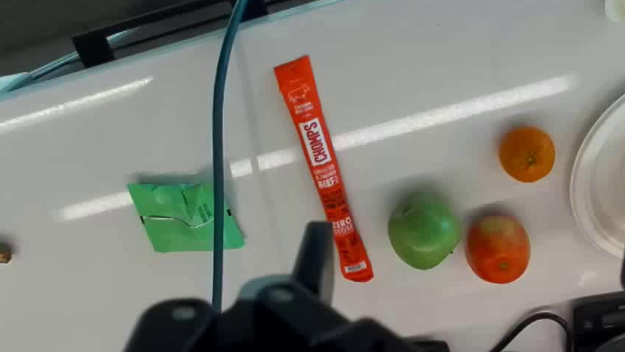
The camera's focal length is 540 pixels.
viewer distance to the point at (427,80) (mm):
495
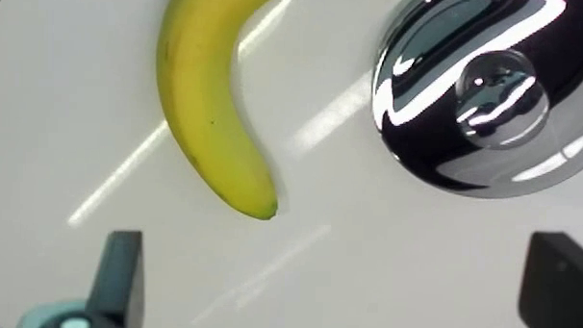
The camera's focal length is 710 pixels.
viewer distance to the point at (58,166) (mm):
464
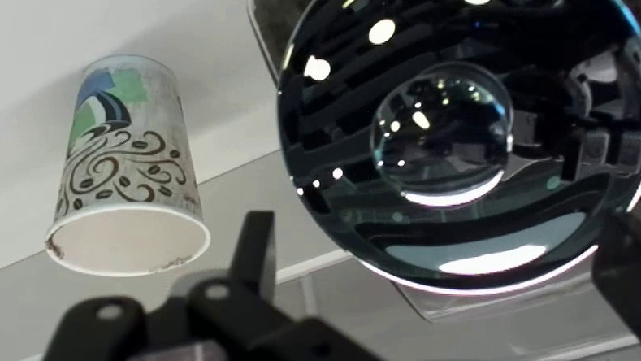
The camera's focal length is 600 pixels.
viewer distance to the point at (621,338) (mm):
340
